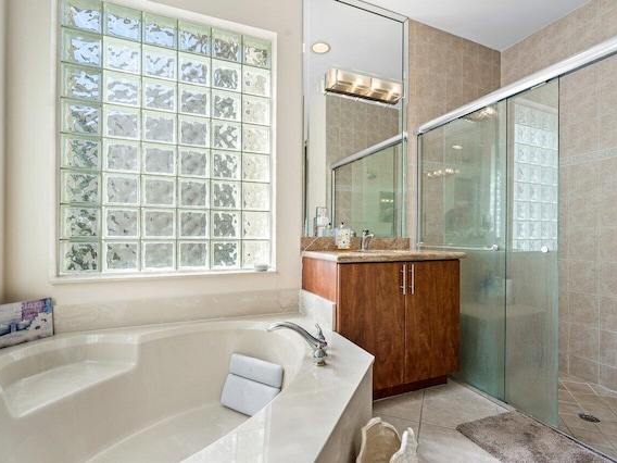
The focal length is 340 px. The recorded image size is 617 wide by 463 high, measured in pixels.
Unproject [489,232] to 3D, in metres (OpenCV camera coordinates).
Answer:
(1.18, 0.00, 2.14)

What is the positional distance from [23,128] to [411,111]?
247cm

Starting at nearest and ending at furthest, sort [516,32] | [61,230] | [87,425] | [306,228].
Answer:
[87,425]
[61,230]
[306,228]
[516,32]

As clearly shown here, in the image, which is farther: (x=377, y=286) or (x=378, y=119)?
(x=378, y=119)

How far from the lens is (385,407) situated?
6.38 feet

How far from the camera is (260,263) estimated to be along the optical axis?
2.24 metres

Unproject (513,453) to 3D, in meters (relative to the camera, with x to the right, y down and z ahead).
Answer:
(0.94, 1.01, 1.50)

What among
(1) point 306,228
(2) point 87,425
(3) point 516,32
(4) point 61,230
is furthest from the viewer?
(3) point 516,32

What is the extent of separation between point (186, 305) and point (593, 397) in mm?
2668

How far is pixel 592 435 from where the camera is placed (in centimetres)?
167

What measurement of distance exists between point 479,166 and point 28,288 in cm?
268

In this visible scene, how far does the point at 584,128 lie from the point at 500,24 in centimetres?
109

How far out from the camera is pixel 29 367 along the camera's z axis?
4.98ft

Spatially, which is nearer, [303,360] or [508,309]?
[303,360]

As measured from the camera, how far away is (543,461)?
144 cm

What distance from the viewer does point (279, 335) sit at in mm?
1785

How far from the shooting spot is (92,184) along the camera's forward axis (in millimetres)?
1905

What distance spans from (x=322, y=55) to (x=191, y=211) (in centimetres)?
141

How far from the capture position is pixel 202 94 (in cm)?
213

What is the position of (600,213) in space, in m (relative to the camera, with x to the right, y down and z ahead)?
(2.09, -0.13, 2.32)

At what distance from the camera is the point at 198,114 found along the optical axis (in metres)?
2.11

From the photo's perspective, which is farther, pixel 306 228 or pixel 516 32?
pixel 516 32

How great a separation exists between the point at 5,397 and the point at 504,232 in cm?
250
